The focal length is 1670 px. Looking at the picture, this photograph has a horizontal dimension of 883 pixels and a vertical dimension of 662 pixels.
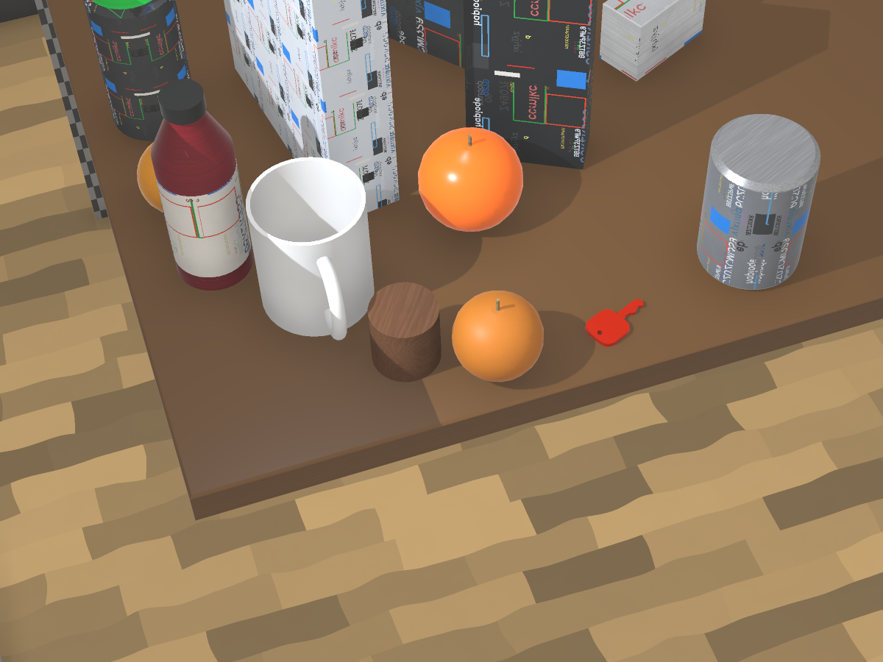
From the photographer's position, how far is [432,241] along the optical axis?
1.236 meters

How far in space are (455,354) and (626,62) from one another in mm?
327

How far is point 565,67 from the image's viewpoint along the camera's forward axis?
3.928 feet

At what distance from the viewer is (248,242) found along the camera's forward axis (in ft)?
3.959

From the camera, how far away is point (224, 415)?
1.143 m

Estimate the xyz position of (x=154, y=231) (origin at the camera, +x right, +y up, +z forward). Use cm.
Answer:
(-21.4, 7.4, 124.9)

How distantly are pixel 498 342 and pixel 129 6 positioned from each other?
36.5 centimetres

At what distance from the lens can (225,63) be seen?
136.1 cm

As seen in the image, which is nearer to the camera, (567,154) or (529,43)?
(529,43)

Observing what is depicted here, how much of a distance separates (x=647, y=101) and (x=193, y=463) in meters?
0.471

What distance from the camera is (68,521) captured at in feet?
7.048

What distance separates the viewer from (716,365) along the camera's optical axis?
46.86 inches

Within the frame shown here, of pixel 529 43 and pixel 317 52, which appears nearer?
pixel 317 52

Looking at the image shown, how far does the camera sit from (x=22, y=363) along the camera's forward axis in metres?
2.309

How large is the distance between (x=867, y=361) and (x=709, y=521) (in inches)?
13.60

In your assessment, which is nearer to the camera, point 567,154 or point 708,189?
point 708,189

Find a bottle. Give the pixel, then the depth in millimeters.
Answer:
(200,190), 1130 millimeters

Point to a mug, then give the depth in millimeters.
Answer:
(313,269), 1126 millimeters

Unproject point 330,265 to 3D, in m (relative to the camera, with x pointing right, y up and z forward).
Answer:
(-0.074, 0.044, 1.113)
